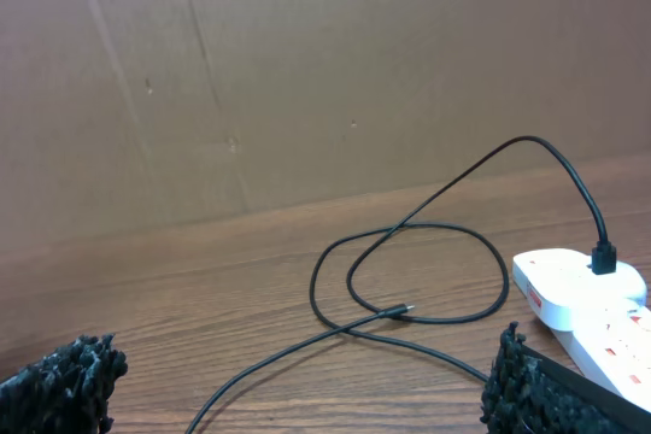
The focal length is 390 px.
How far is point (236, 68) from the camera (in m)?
0.566
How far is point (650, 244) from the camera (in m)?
0.382
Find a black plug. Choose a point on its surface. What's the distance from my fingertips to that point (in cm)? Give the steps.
Where the fingertips would meet: pixel (303, 358), depth ≈ 9.5 cm
Black plug: pixel (604, 251), depth ≈ 27.2 cm
Ahead = object depth − fingertip depth = 27.2 − 9.5 = 17.7 cm
Right of the fingertips ≈ 21.1 cm
Down from the fingertips ≈ -1.0 cm
Straight-line distance = √(ahead² + right² + down²) = √(17.7² + 21.1² + (-1.0)²) = 27.6 cm
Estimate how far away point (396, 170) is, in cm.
61.4
